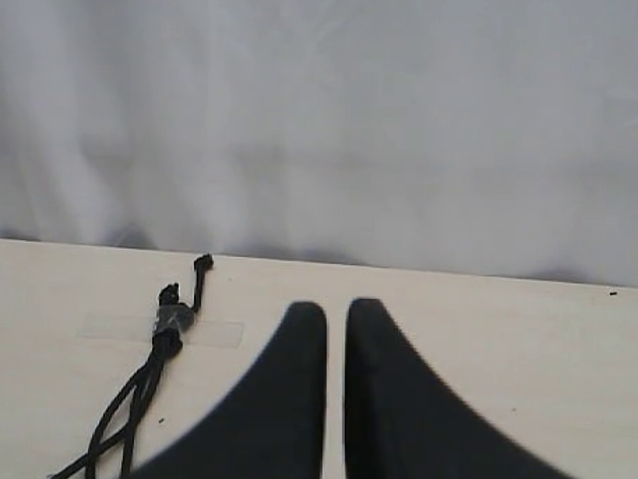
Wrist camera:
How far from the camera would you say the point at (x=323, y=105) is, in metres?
The z-distance from the camera to the point at (x=323, y=105) is 0.608 m.
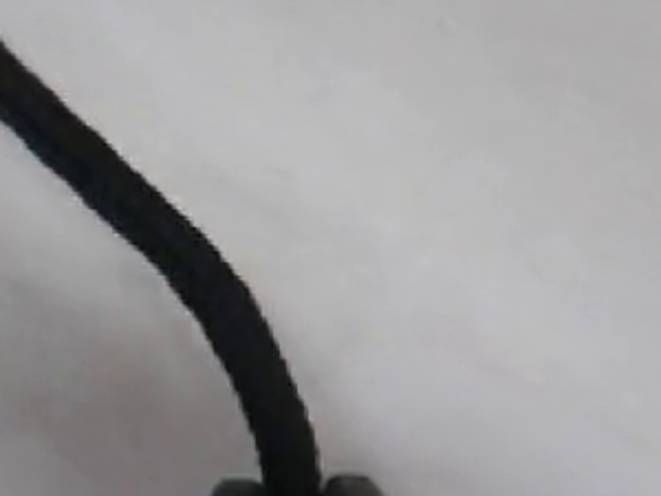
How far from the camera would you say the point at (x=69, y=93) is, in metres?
The z-distance from the camera to the point at (x=69, y=93) is 0.170 m.
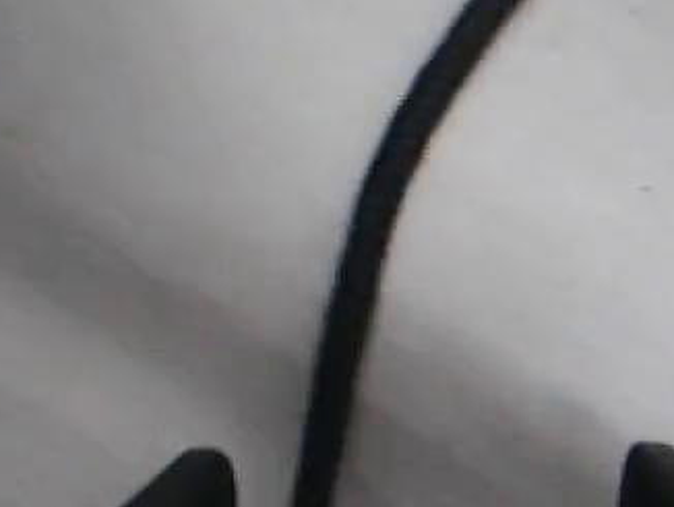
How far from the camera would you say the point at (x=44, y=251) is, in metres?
The z-distance from the camera to the point at (x=44, y=251) is 0.172 m.
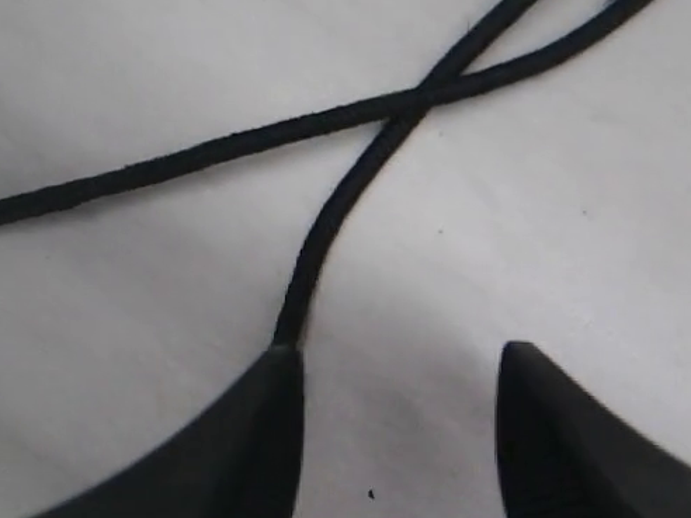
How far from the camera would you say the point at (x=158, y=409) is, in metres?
The z-distance from the camera to the point at (x=158, y=409) is 0.195 m.
